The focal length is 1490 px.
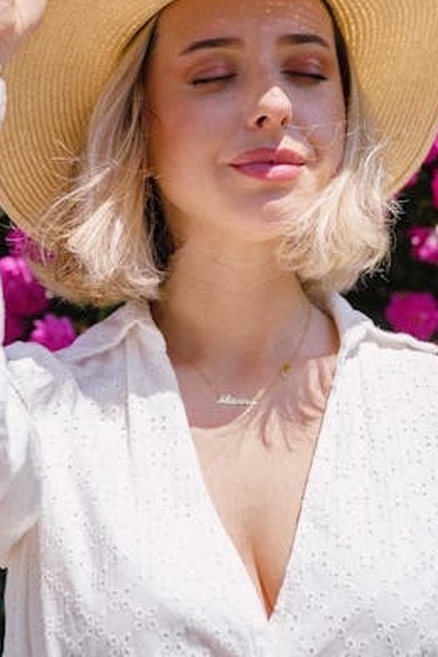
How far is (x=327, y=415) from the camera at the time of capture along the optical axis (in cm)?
163

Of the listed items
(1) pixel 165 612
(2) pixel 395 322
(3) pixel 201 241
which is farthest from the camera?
(2) pixel 395 322

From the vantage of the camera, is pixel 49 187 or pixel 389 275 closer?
pixel 49 187

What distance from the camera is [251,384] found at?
170 centimetres

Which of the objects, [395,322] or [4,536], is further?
[395,322]

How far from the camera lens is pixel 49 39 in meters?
1.81

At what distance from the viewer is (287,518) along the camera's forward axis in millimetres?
1581

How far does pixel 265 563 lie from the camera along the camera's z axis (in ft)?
5.11

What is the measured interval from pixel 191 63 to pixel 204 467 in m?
0.45

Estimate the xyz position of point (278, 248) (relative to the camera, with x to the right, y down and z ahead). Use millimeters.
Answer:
(68, -91, 1681)

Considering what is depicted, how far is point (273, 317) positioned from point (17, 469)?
44 centimetres

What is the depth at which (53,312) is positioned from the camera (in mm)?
2733

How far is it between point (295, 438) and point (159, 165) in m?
0.35

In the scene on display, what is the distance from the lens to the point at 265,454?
5.37ft

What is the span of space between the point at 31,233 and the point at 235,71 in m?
0.38

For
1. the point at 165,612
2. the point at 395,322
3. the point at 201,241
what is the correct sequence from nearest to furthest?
the point at 165,612 < the point at 201,241 < the point at 395,322

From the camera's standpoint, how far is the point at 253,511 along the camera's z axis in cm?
159

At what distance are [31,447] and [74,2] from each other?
588 mm

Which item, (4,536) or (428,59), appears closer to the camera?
(4,536)

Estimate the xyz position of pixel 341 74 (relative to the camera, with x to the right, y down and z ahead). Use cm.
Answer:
(15, -31, 179)

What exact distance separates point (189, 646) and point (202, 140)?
540 mm

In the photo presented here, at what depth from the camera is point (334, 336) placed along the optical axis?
1780mm

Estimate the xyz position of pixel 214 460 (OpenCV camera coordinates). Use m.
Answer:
(0.00, 0.14, 1.63)
